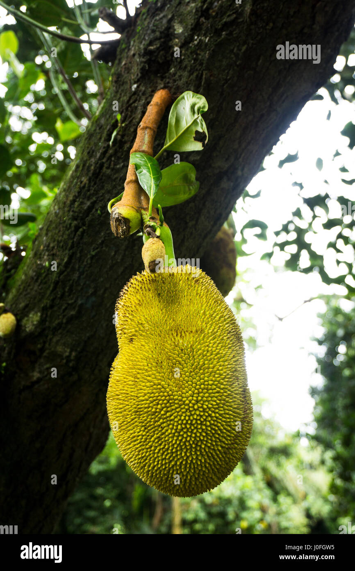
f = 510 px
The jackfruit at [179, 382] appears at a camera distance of 30.9 in.
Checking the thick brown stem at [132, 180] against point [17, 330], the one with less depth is the thick brown stem at [132, 180].
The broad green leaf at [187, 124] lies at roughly 37.2 in from the camera.
